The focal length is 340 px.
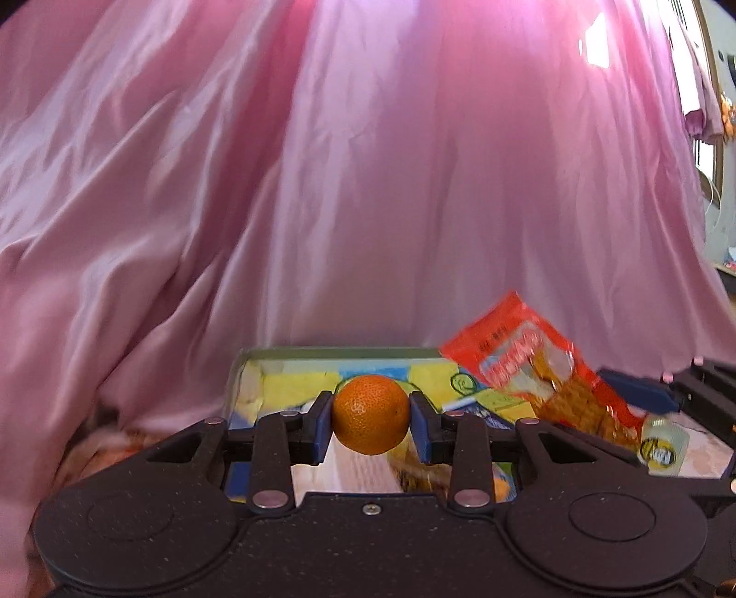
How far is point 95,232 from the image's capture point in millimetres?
265

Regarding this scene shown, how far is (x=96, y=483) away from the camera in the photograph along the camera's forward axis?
5.1cm

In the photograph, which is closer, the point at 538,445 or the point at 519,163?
the point at 538,445

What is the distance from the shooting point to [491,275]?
44.9 centimetres

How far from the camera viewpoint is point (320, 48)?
274 mm

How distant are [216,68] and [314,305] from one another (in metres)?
0.334

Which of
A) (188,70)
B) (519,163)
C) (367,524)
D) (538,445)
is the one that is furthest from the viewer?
(519,163)

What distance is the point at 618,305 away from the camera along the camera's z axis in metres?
0.477

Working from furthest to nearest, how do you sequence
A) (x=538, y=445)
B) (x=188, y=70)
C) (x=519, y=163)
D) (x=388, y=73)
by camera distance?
(x=519, y=163) > (x=188, y=70) > (x=388, y=73) > (x=538, y=445)

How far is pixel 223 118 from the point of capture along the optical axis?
0.958ft

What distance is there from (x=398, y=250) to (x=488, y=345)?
0.206m

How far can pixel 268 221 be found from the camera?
13.93 inches

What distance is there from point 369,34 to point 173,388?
40.4 cm

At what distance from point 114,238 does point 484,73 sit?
0.514 meters

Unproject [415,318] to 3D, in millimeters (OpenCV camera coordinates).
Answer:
(54, -1, 423)

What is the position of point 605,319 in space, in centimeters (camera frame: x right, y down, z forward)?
(40.3, 0.2, 49.6)

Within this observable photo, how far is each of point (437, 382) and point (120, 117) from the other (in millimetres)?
518

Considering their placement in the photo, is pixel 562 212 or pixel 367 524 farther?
pixel 562 212

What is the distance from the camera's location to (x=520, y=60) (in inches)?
15.24

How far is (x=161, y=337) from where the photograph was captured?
27.6 centimetres

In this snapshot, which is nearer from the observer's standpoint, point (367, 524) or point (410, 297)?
point (367, 524)

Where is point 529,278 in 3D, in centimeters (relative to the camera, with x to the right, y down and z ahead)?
(24.2, -6.1, 48.7)

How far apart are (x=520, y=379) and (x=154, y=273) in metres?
0.329
